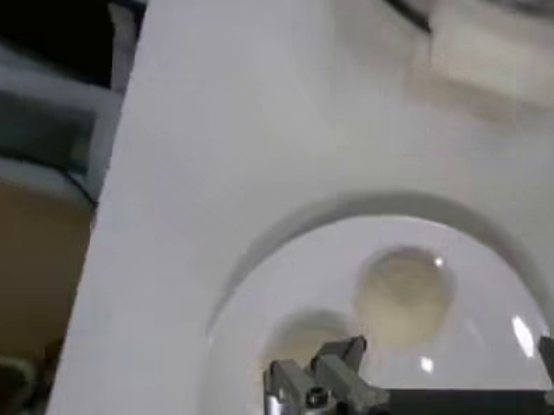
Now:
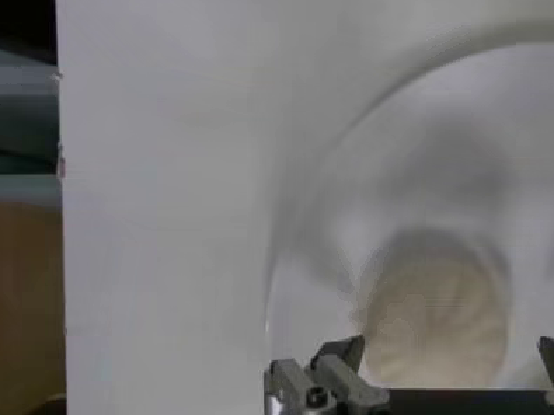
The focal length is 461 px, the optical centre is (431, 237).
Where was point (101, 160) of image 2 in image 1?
[118, 233]
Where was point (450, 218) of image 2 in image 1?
[346, 308]
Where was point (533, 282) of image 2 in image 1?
[394, 359]
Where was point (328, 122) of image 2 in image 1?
[277, 232]
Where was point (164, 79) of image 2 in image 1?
[172, 187]
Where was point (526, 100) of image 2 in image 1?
[406, 241]
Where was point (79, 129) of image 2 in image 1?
[107, 210]
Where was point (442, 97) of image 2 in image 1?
[352, 232]
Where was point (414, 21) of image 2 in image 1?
[345, 176]
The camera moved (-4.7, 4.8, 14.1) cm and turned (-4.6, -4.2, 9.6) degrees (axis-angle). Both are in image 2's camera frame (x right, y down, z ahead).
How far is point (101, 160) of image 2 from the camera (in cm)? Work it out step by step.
Same point in image 1: (118, 233)
Lens distortion: small
Without the rotation = (118, 233) rotated by (4.6, 4.2, -9.6) degrees = (166, 244)
Parallax in y = 244 − 160 = 84 px
Pixels from centre = 244 − 237 = 7 px
Depth = (focal length × move down − pixels from centre × move ahead) ÷ parallax = (461 × 4.8 − 7 × 14.1) ÷ 84 = (2212.8 − 98.7) ÷ 84 = 2114.1 ÷ 84 = 25.2 cm
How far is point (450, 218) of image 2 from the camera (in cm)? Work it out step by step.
Same point in image 1: (346, 308)
Lens distortion: small
Without the rotation = (346, 308) rotated by (4.6, 4.2, -9.6) degrees = (391, 280)
Parallax in y = 280 − 218 = 62 px
Pixels from centre = 280 − 237 = 43 px
Depth = (focal length × move down − pixels from centre × move ahead) ÷ parallax = (461 × 4.8 − 43 × 14.1) ÷ 62 = (2212.8 − 606.3) ÷ 62 = 1606.5 ÷ 62 = 25.9 cm
